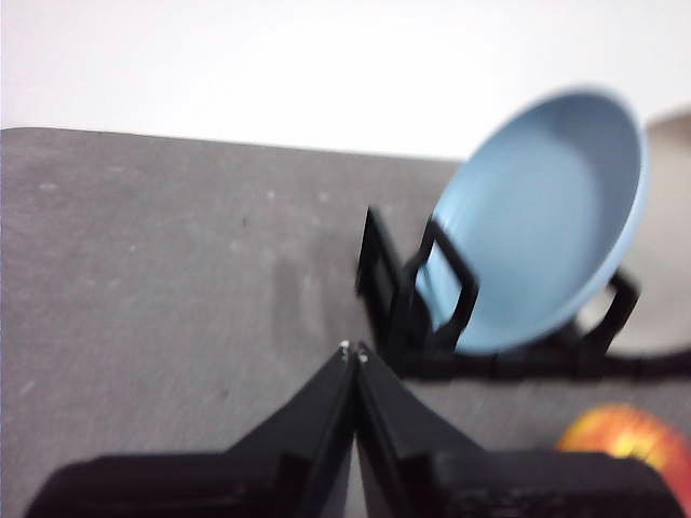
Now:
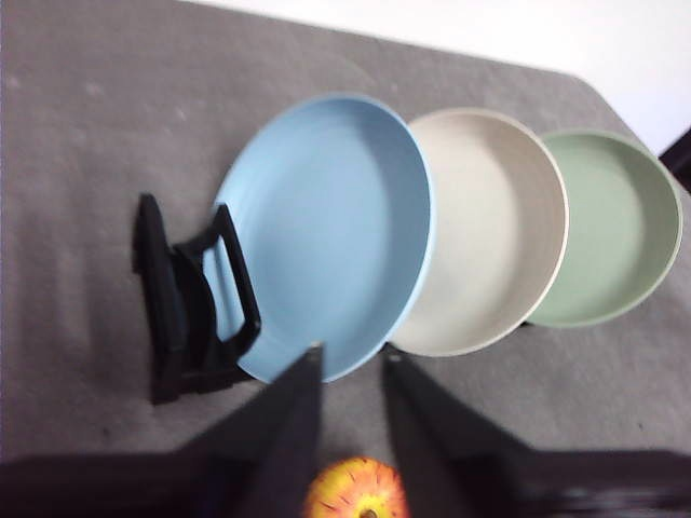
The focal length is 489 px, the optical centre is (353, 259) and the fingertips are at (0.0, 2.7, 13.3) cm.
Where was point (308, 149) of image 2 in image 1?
[513, 163]
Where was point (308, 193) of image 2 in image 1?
[513, 204]
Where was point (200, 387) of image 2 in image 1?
[421, 372]
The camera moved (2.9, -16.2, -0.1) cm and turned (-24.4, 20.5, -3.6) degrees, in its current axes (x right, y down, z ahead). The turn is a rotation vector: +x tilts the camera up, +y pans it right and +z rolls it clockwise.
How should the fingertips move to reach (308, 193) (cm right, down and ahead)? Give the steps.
Match in image 1: (513, 204)
Lens distortion: small
Without the rotation = (513, 204) rotated by (24.4, -20.5, 3.6) degrees = (350, -18)
Shift in y = -18 - 193 = -211 px
Pixels from centre = -18 - 259 = -277 px
Depth = (focal length * move down - pixels from centre * move ahead) / shift = (489 * (-16.2) - (-277) * (-0.1)) / (-211) = (-7921.8 - 27.7) / (-211) = -7949.5 / (-211) = 37.7 cm
Right of the camera = (x - centre x) * depth / focal length = (308 - 353) * 37.7 / 489 = -3.5 cm
Down from the camera = (y - centre y) * depth / focal length = (193 - 259) * 37.7 / 489 = -5.1 cm
Offset = (right, down, depth) - fingertips = (-3.5, -5.1, 37.7) - (0.0, 2.7, 13.3) = (-3.5, -7.8, 24.4) cm
Would closing now pinch that exact spot? no
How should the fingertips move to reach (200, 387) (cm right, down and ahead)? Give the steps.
Match in image 1: (421, 372)
Lens distortion: small
Without the rotation = (421, 372) rotated by (24.4, -20.5, 3.6) degrees = (241, 157)
Shift in y = 157 - 387 = -230 px
Pixels from centre = 157 - 259 = -102 px
Depth = (focal length * move down - pixels from centre * move ahead) / shift = (489 * (-16.2) - (-102) * (-0.1)) / (-230) = (-7921.8 - 10.2) / (-230) = -7932 / (-230) = 34.5 cm
Right of the camera = (x - centre x) * depth / focal length = (200 - 353) * 34.5 / 489 = -10.8 cm
Down from the camera = (y - centre y) * depth / focal length = (387 - 259) * 34.5 / 489 = 9.0 cm
Offset = (right, down, depth) - fingertips = (-10.8, 9.0, 34.5) - (0.0, 2.7, 13.3) = (-10.8, 6.3, 21.2) cm
Would closing now pinch that exact spot? no
